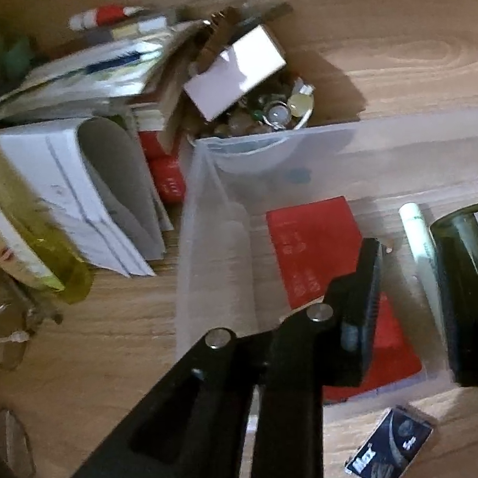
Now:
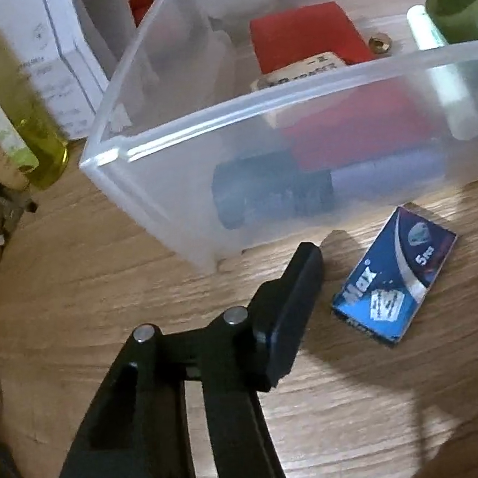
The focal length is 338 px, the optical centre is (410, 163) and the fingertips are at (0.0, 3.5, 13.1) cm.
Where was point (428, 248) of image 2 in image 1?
[411, 438]
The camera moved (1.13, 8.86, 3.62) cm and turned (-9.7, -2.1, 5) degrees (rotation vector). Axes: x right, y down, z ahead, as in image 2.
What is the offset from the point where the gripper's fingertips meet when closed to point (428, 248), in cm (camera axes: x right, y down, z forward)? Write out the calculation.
In image 1: (411, 438)
Lens distortion: too large to triangulate
Estimated depth ≈ 12.2 cm
Right of the camera = (x − centre x) × depth ÷ focal length = (428 − 410) × 12.2 ÷ 338 = 0.6 cm
Down from the camera = (y − centre y) × depth ÷ focal length = (248 − 163) × 12.2 ÷ 338 = 3.1 cm
From the fingertips = (right, down, depth) − fingertips = (0.6, 3.1, 12.2) − (0.0, 3.5, 13.1) = (0.6, -0.4, -0.9) cm
Would the fingertips close on that exact spot? yes
